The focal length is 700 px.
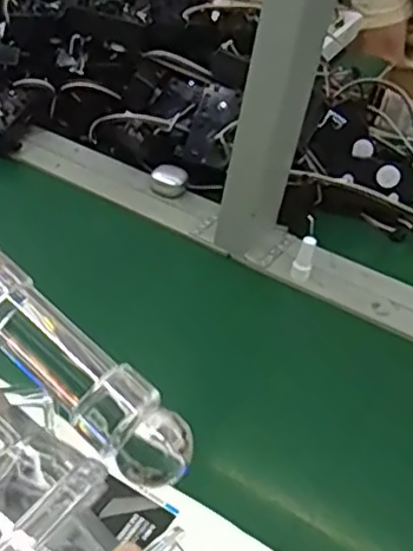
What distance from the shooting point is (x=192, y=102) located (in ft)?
2.979

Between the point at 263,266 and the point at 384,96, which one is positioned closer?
the point at 263,266

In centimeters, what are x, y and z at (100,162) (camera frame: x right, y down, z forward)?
(-13.9, -14.8, 90.6)

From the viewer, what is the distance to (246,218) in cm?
76.3

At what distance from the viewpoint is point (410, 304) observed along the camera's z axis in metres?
0.777

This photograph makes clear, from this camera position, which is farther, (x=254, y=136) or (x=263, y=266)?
(x=263, y=266)

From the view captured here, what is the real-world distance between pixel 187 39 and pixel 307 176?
26.4cm

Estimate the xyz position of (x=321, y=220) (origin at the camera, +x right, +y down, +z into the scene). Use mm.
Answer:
(141, -69, 907)

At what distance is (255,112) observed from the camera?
0.689m

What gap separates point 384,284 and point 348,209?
14.1 centimetres

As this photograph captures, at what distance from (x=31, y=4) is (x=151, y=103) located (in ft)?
0.865

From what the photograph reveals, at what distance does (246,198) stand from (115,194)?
20.1cm

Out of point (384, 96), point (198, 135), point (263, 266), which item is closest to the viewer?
point (263, 266)

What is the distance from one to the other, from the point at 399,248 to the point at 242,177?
0.929 feet

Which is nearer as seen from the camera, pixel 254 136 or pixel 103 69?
pixel 254 136

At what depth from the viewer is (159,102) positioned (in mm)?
929

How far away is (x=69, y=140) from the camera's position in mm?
917

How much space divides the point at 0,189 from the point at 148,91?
235 millimetres

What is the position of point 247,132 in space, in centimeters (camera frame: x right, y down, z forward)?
(3.8, -14.1, 70.5)

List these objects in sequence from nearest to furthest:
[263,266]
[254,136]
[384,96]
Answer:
[254,136] → [263,266] → [384,96]

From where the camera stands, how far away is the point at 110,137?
917mm

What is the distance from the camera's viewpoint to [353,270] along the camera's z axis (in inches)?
31.62

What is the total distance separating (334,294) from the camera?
0.763 m
